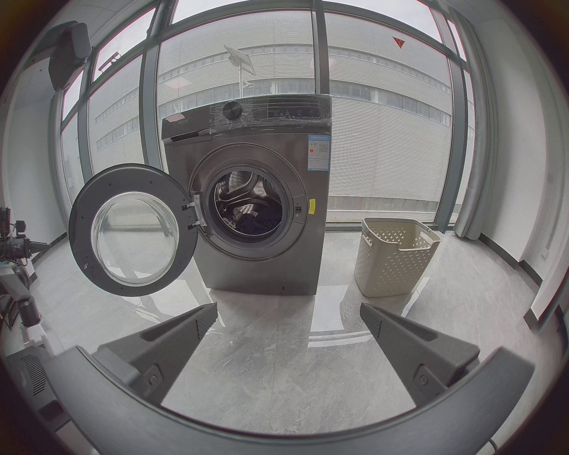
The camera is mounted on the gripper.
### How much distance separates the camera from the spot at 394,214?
about 52.3 in

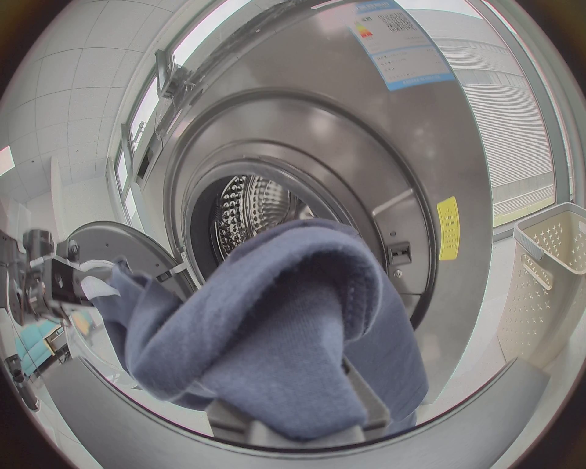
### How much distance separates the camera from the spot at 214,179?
about 7.5 in

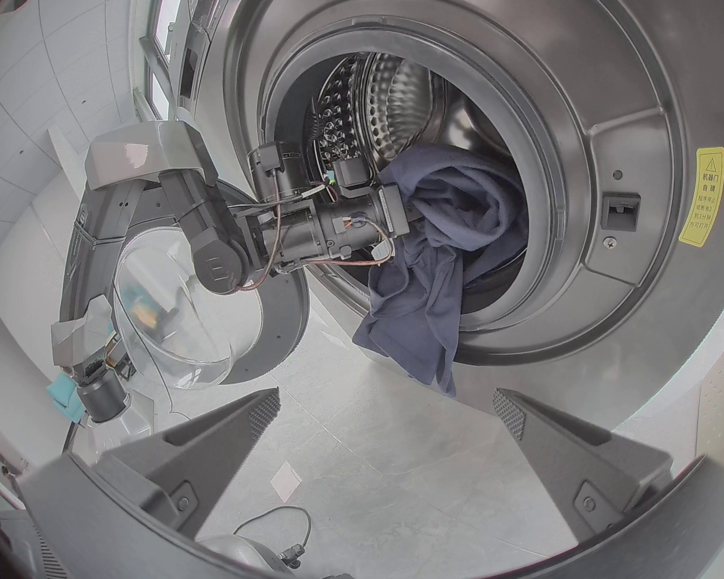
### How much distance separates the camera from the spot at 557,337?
about 6.6 in

